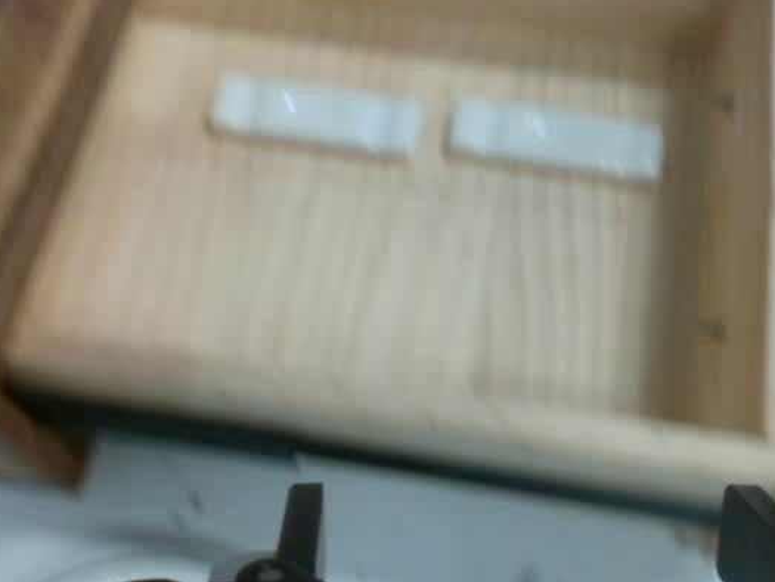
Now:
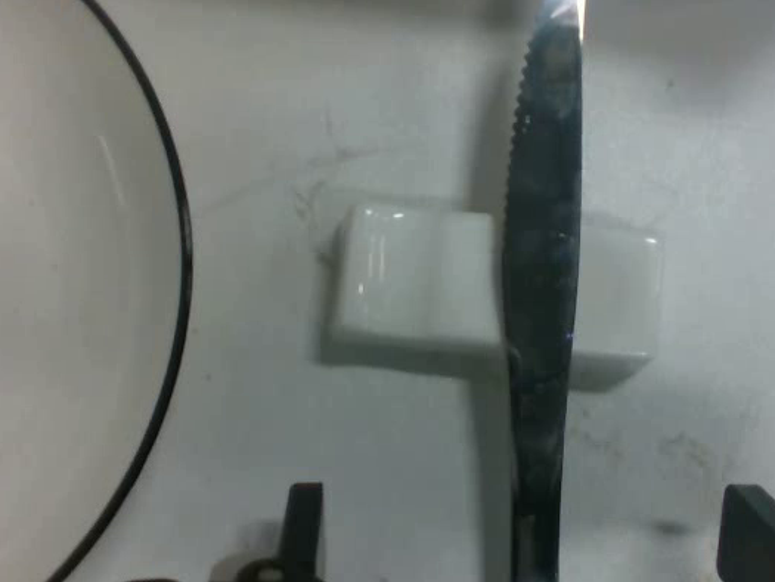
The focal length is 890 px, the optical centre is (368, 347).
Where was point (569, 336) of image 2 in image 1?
out of view
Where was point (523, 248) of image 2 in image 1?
out of view
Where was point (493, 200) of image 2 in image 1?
out of view
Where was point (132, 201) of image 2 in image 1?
out of view
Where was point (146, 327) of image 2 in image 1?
out of view
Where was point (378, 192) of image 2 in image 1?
out of view
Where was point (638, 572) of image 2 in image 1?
out of view
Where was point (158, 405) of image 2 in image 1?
out of view
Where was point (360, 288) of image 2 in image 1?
out of view
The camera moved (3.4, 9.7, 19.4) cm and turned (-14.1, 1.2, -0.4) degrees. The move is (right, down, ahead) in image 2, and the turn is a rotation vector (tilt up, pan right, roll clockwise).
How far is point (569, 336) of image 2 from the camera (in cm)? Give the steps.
Match in image 1: out of view, so can't triangulate
Estimated depth ≈ 19.5 cm
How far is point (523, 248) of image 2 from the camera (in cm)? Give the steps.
Match in image 1: out of view, so can't triangulate
Estimated depth ≈ 20.0 cm
